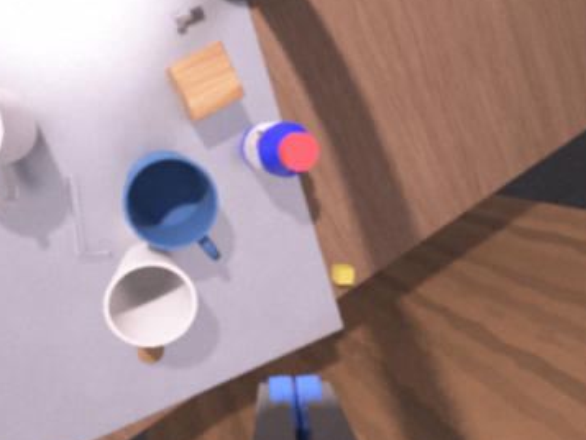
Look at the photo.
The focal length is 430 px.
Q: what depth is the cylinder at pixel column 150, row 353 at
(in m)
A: I'd estimate 0.442 m.
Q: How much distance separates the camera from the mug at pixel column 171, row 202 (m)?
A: The depth is 0.436 m.
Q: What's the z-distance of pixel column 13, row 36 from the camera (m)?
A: I'd estimate 0.366 m.
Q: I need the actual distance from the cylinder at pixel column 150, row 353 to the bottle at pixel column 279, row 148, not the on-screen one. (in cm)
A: Just about 25.8 cm.
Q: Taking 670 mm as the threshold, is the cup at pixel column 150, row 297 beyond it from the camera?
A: No.
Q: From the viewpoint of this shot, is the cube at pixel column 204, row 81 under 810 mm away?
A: Yes.
